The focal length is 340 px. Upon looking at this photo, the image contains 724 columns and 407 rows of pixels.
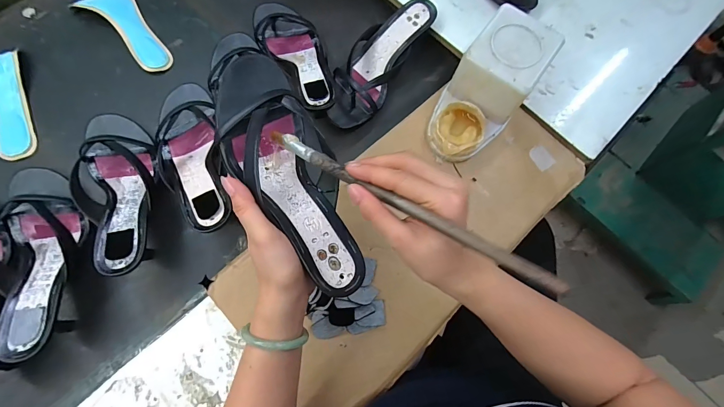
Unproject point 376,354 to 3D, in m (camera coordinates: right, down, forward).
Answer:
(0.018, 0.187, 0.426)

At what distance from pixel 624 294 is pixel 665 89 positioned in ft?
2.477

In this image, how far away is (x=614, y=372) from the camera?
0.306 meters

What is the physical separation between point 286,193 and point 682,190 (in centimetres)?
134.8

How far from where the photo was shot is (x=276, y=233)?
0.956 feet

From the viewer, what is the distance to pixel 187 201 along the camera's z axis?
43.9cm

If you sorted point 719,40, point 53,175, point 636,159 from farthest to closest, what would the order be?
point 719,40 > point 636,159 > point 53,175

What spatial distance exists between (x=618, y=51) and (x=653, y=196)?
855mm

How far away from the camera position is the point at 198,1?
60.8 centimetres

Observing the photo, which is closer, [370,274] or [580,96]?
[370,274]

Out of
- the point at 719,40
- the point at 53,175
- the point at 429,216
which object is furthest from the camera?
the point at 719,40

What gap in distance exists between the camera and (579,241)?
4.227 ft

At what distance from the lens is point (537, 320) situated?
29.6 centimetres

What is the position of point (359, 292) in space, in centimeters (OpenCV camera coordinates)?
(-0.3, 11.2, 43.1)

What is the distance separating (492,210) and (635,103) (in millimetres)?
313

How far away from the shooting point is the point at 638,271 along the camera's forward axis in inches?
46.51

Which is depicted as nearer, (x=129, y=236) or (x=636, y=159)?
(x=129, y=236)

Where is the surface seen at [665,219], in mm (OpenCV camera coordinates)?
(1005, 52, 1144)

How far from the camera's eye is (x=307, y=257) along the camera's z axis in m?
0.302

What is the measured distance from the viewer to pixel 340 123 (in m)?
0.522

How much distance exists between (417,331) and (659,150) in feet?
3.873

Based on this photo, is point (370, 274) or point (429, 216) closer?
point (429, 216)

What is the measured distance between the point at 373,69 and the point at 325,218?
33.4 cm
